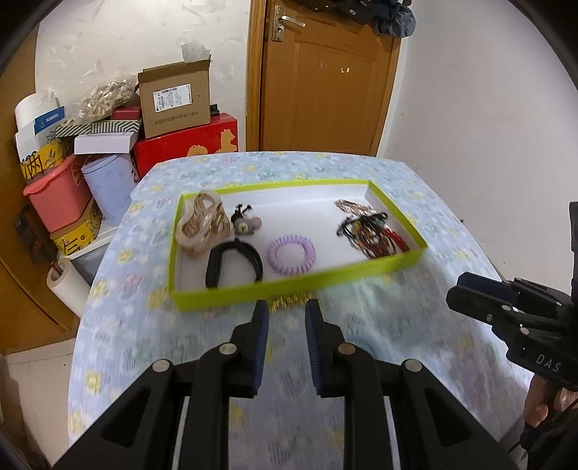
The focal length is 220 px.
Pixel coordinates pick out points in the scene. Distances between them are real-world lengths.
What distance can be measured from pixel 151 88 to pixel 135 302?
2.265ft

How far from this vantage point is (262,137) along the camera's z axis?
0.943 m

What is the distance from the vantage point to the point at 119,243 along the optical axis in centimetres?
23.6

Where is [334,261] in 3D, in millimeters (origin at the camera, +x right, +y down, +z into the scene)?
(54, 15, 239)

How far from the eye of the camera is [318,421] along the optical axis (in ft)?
0.423

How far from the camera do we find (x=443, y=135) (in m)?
0.911

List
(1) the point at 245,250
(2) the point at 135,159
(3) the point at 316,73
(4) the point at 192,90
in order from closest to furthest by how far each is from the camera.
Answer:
(1) the point at 245,250 → (4) the point at 192,90 → (2) the point at 135,159 → (3) the point at 316,73

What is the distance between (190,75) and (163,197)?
1.756 ft

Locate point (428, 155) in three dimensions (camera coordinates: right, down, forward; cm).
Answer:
(87.3, -56.8, 106.9)

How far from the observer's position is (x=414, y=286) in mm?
223

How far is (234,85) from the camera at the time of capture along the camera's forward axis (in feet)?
2.396

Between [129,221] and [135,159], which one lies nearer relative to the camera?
[129,221]

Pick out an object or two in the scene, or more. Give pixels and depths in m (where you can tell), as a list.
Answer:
- wooden door (325, 76): 0.818 m
- pink tub (58, 197)

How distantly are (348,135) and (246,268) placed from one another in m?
1.218

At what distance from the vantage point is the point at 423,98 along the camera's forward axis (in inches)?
35.82

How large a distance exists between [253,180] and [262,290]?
224mm

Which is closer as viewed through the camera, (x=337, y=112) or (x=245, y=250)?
(x=245, y=250)

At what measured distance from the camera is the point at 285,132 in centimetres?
97.0
